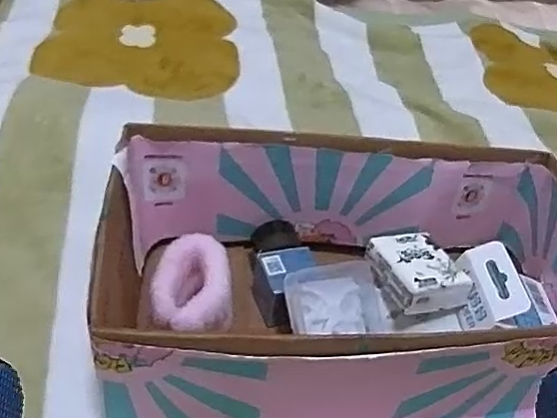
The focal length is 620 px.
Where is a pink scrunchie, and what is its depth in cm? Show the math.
Location: (190, 284)
Opposite edges: (146, 282), (231, 282)
Apparent span = 231 - 146 = 85 px
Physical span ≈ 5.1 cm
Distance from the camera = focal length * physical span / apparent span = 620 * 5.1 / 85 = 37.2 cm
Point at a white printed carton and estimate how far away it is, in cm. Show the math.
Location: (417, 269)
Opposite edges: (381, 291), (450, 256)
Apparent span = sqrt((450 - 381)^2 + (291 - 256)^2) = 77 px
Physical span ≈ 5.0 cm
Distance from the camera = focal length * physical span / apparent span = 620 * 5.0 / 77 = 40.3 cm
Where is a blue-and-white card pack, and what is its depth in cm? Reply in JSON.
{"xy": [512, 287], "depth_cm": 36.8}
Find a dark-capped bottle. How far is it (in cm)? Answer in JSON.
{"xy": [277, 240], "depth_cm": 42.8}
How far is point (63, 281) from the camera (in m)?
0.414
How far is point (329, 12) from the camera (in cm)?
83.8
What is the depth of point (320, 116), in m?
0.633
